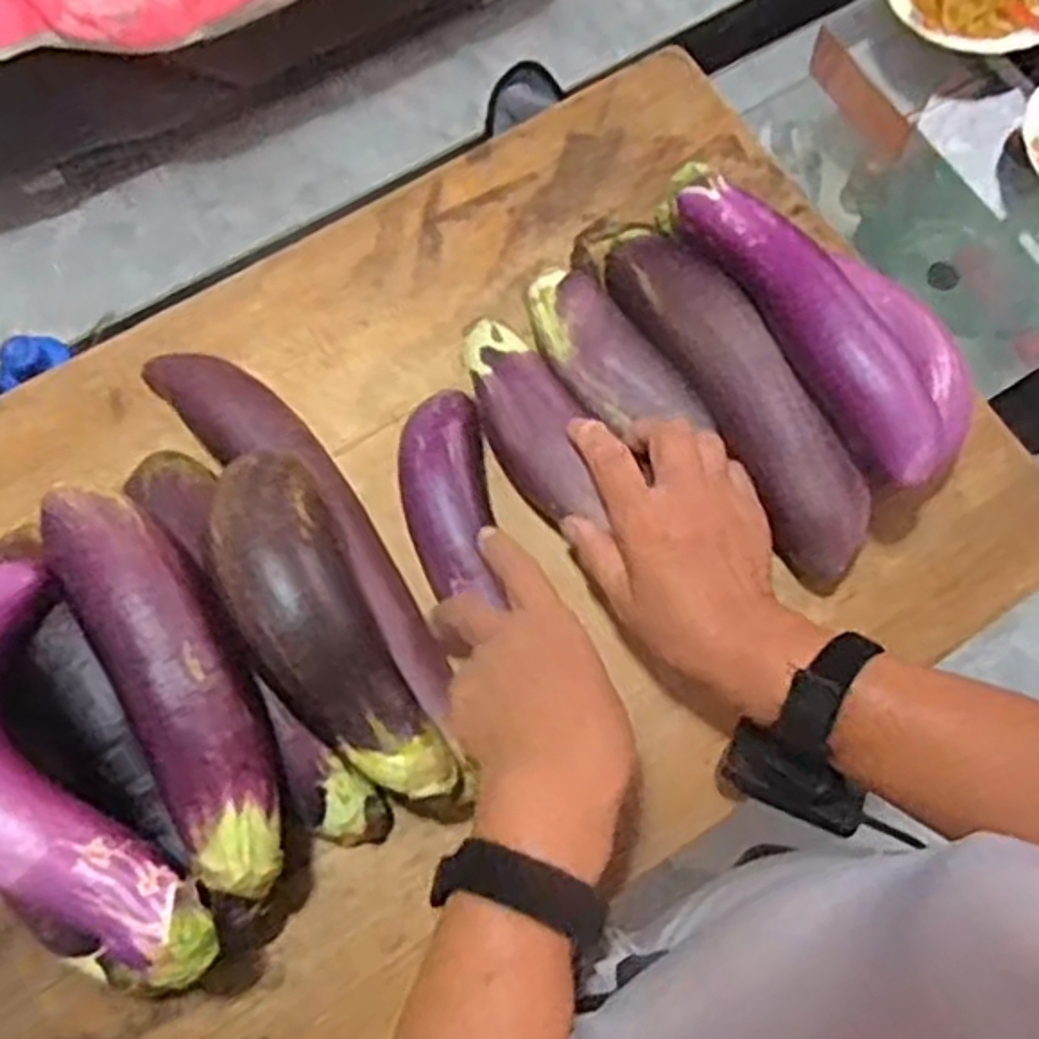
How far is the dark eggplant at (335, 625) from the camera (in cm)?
49.0
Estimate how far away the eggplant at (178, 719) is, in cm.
47.9
